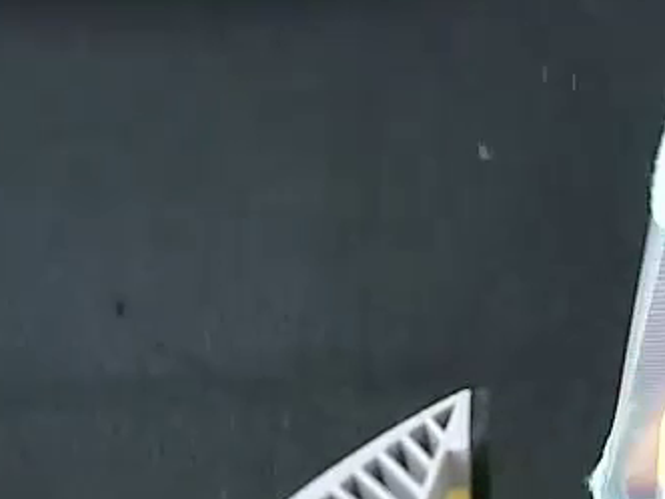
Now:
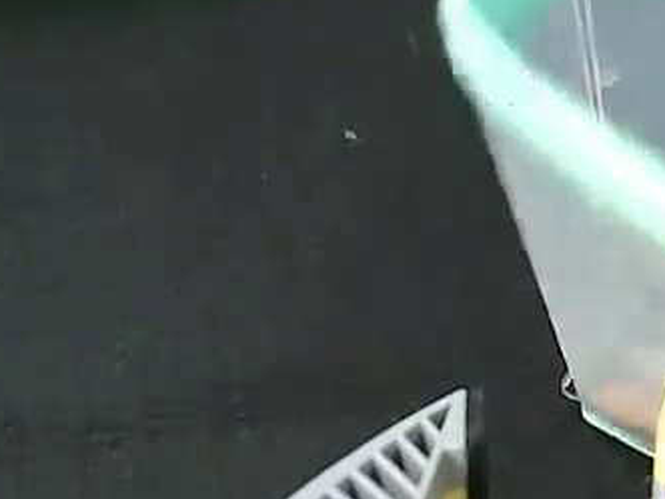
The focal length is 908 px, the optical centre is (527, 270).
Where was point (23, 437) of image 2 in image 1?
[203, 393]
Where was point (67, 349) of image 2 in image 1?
[239, 325]
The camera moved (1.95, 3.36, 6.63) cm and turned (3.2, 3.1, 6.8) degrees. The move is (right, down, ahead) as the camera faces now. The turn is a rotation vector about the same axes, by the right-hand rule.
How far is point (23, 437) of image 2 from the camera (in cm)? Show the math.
In image 1: (203, 393)
Lens distortion: small
With the camera's turn undone = (203, 393) rotated by (-3.2, -3.1, -6.8) degrees = (163, 490)
Disparity in x = 163 - 23 = 140 px
Pixels from centre = 163 - 527 = -364 px
Depth = (focal length × move right - pixels from centre × move ahead) / disparity = (908 × 1.95 - (-364) × 6.63) / 140 = (1770.6 - (-2413.32)) / 140 = 4183.92 / 140 = 29.9 cm
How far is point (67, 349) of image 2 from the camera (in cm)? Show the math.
In image 1: (239, 325)
Lens distortion: small
With the camera's turn undone = (239, 325) rotated by (-3.2, -3.1, -6.8) degrees = (194, 415)
Disparity in x = 194 - 67 = 127 px
Pixels from centre = 194 - 527 = -333 px
Depth = (focal length × move right - pixels from centre × move ahead) / disparity = (908 × 1.95 - (-333) × 6.63) / 127 = (1770.6 - (-2207.79)) / 127 = 3978.39 / 127 = 31.3 cm
